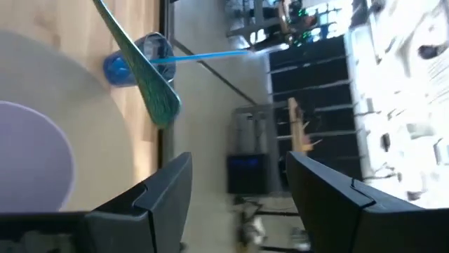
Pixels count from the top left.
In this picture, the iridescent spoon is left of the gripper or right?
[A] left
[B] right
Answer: [A]
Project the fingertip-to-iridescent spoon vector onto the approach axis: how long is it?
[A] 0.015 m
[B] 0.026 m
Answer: [B]
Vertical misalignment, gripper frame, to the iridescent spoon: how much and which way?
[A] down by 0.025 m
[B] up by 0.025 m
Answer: [B]
